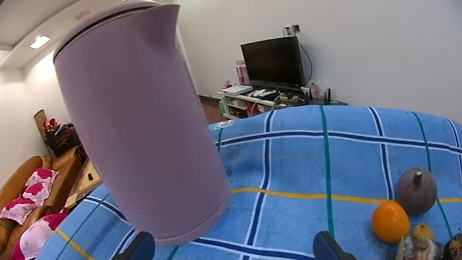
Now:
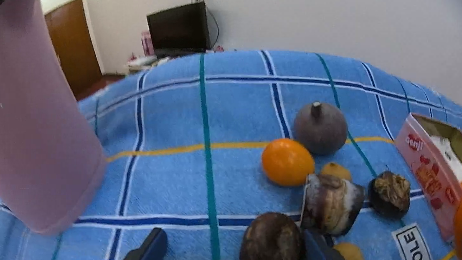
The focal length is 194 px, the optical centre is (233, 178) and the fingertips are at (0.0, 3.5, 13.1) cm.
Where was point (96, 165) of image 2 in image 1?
[224, 195]
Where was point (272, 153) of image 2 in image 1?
[381, 213]
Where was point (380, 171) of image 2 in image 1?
[455, 232]
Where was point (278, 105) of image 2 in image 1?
[385, 165]
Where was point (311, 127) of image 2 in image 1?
[411, 192]
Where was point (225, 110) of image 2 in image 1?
[345, 165]
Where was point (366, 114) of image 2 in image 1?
[450, 175]
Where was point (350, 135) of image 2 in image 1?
[436, 197]
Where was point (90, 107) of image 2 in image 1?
[212, 135]
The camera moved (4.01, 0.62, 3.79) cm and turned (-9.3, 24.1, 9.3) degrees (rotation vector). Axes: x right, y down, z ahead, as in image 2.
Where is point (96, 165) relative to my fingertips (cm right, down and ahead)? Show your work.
In image 1: (224, 195)
Lens distortion: too large to triangulate
Estimated depth ≈ 16.0 cm
Right of the camera ≈ -13.8 cm
Down from the camera ≈ -1.3 cm
From the fingertips = (right, down, depth) - fingertips = (-13.8, -1.3, 16.0) - (0.0, 3.5, 13.1) = (-13.8, -4.8, 2.9) cm
Is that point where the fingertips would close? no
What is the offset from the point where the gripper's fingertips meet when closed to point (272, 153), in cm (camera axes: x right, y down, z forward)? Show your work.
In image 1: (381, 213)
Lens distortion: too large to triangulate
Estimated depth ≈ 13.8 cm
Right of the camera = (x - centre x) · depth / focal length = (272 - 233) · 13.8 / 194 = 2.8 cm
Down from the camera = (y - centre y) · depth / focal length = (153 - 178) · 13.8 / 194 = -1.8 cm
From the fingertips = (right, down, depth) - fingertips = (2.8, -1.8, 13.8) - (0.0, 3.5, 13.1) = (2.8, -5.3, 0.7) cm
Is that point where the fingertips would close? no
